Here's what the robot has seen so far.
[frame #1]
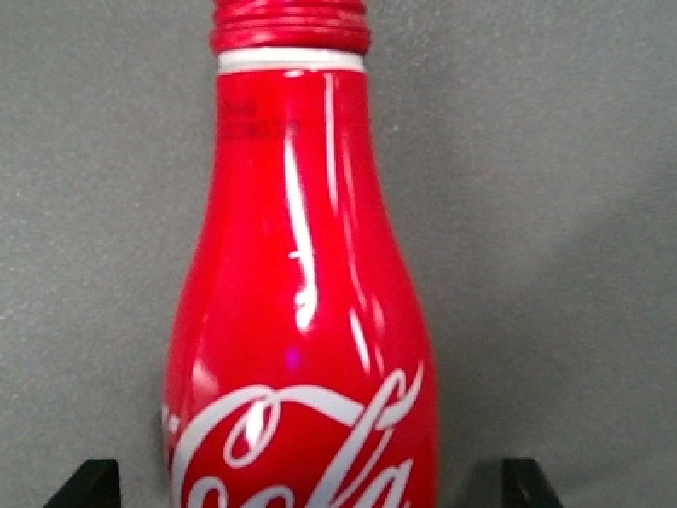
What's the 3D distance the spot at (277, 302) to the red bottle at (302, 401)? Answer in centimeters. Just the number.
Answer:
1.6
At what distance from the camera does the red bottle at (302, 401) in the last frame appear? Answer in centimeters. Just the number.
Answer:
10.2
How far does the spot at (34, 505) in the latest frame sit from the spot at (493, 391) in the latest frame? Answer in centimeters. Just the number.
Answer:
11.5
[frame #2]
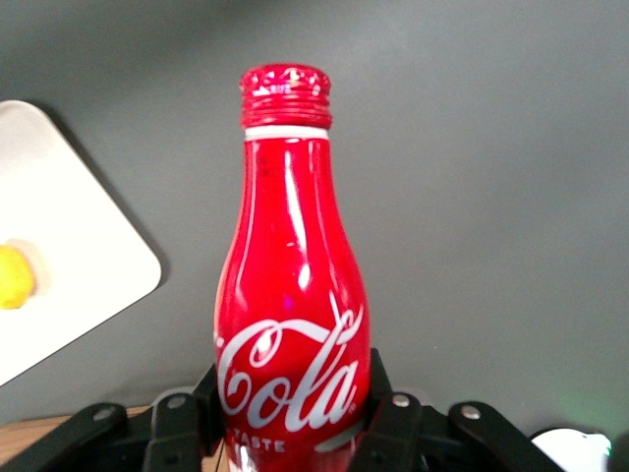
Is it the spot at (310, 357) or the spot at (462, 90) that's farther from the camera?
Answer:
spot at (462, 90)
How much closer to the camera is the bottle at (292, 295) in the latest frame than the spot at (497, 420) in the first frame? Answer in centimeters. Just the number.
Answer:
5.2
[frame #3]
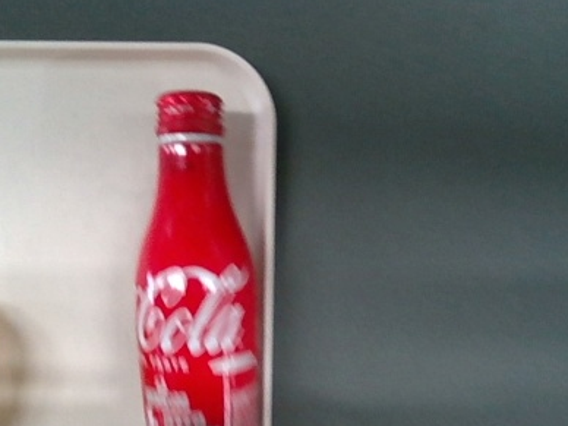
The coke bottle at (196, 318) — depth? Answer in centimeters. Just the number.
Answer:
22.2
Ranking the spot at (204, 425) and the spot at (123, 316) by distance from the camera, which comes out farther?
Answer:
spot at (123, 316)
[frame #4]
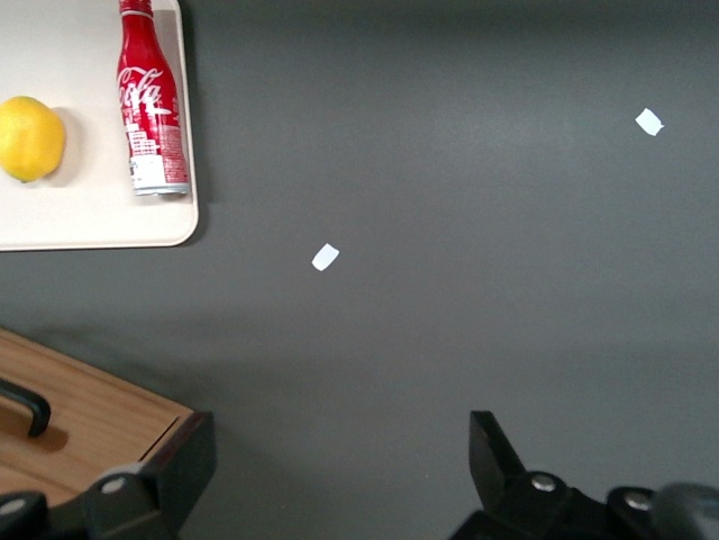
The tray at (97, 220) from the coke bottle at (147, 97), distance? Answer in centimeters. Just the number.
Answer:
15.3
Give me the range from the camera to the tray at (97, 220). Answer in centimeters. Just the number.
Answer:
46.8
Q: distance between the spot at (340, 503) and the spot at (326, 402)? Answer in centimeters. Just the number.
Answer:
13.3
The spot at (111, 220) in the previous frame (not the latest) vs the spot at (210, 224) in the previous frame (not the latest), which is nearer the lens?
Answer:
spot at (210, 224) in the previous frame (not the latest)
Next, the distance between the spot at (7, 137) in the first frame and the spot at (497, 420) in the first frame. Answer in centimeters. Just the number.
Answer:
13.0
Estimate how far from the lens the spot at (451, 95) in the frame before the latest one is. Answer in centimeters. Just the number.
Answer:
28.3
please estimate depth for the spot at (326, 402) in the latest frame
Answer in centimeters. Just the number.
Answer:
50.3
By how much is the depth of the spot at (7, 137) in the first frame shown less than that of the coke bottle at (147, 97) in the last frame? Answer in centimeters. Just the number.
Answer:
25.5
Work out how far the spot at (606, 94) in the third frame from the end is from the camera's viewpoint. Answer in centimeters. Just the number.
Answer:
48.3
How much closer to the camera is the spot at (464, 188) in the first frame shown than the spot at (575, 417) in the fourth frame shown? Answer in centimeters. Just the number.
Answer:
36.2
